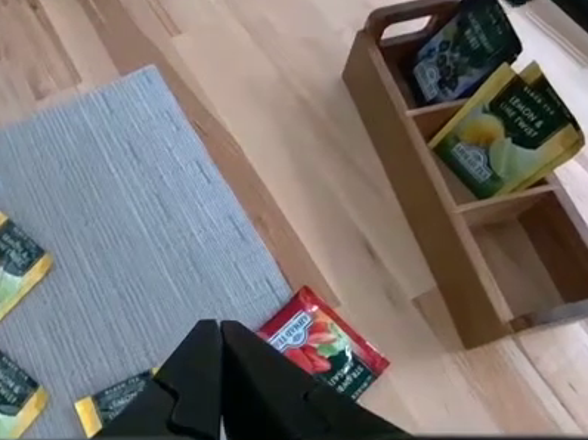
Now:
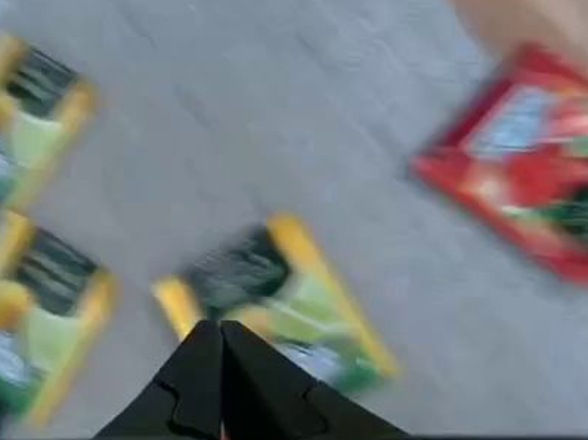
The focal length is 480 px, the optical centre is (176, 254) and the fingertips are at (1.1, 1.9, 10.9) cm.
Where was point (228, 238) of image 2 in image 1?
[127, 376]
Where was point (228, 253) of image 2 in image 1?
[125, 386]
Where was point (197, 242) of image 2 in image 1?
[107, 377]
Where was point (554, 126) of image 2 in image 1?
[315, 336]
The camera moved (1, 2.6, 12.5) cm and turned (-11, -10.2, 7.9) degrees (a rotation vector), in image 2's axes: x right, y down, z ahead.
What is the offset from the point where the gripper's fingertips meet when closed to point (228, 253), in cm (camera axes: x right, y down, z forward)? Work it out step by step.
Match in image 1: (125, 386)
Lens distortion: small, but the point shifts too little to triangulate reliably
Depth by eye ≈ 19.9 cm
Right of the camera = (x − centre x) × depth / focal length = (228 − 176) × 19.9 / 480 = 2.2 cm
Down from the camera = (y − centre y) × depth / focal length = (253 − 254) × 19.9 / 480 = 0.0 cm
From the fingertips = (right, down, depth) − fingertips = (2.2, 0.0, 19.9) − (1.1, 1.9, 10.9) = (1.1, -1.9, 9.0) cm
Is that point where the fingertips would close? no
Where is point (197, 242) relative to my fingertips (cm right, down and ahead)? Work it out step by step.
Match in image 1: (107, 377)
Lens distortion: small
With the camera's turn undone = (107, 377) rotated by (11, 10.2, -7.9) degrees = (204, 284)
Disparity in y = 284 − 242 = 42 px
Pixels from centre = 284 − 254 = 30 px
Depth = (focal length × move down − pixels from centre × move ahead) / disparity = (480 × 2.6 − 30 × 12.5) / 42 = (1248 − 375) / 42 = 873 / 42 = 20.8 cm
Right of the camera = (x − centre x) × depth / focal length = (197 − 176) × 20.8 / 480 = 0.9 cm
Down from the camera = (y − centre y) × depth / focal length = (242 − 254) × 20.8 / 480 = -0.5 cm
From the fingertips = (right, down, depth) − fingertips = (0.9, -0.5, 20.8) − (1.1, 1.9, 10.9) = (-0.2, -2.4, 9.9) cm
Is that point where the fingertips would close? no
